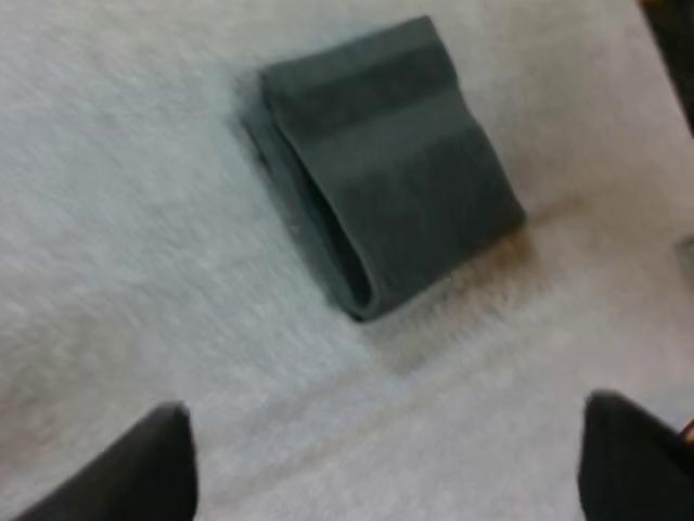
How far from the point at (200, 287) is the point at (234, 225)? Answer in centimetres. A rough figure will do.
4 centimeters
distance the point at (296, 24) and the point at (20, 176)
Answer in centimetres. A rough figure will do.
18 centimeters
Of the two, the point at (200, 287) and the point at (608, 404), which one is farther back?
the point at (200, 287)
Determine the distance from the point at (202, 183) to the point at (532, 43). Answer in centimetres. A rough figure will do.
30 centimeters
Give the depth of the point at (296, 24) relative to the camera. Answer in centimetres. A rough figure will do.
39 centimeters
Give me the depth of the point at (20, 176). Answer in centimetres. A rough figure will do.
29 centimeters
